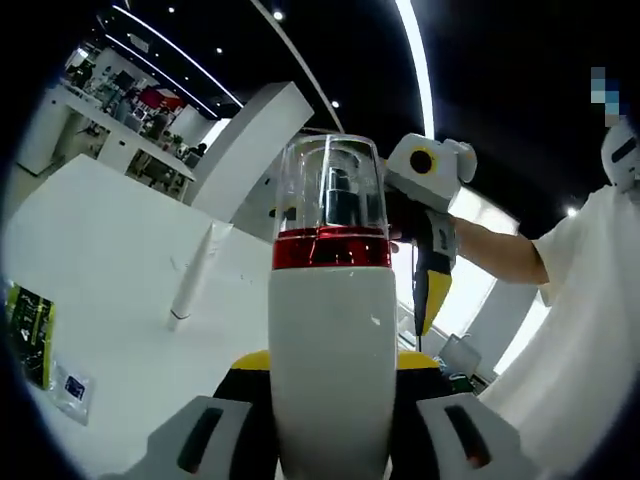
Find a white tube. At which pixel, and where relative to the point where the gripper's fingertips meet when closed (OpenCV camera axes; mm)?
[195, 280], offset (-178, -15, 118)

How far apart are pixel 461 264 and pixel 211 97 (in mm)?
6701

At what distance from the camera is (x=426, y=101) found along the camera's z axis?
1376 mm

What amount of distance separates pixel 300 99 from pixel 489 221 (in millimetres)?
3022

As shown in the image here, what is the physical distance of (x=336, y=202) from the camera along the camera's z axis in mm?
72

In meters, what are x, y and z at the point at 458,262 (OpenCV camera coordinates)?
(1.529, 0.102, 2.177)

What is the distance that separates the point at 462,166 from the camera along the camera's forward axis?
0.551ft

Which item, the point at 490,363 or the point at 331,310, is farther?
the point at 490,363

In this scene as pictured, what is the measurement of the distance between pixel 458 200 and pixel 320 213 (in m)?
2.907

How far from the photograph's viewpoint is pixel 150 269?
30.5 cm

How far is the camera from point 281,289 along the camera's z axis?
69 millimetres

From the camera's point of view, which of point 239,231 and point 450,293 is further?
point 450,293

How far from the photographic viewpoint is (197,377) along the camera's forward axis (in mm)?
203

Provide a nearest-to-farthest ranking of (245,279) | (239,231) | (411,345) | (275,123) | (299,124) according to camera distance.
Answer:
(245,279) < (239,231) < (411,345) < (275,123) < (299,124)

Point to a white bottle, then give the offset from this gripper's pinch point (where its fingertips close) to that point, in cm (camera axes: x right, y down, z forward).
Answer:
(332,330), offset (0.3, -2.8, -6.5)

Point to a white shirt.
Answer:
(591,330)

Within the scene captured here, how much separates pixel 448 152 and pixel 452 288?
7.964 ft

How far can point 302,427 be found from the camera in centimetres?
5.3

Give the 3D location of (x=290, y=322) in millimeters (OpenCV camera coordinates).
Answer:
(-12, 22, 64)

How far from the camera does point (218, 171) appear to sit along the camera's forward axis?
221.0 centimetres
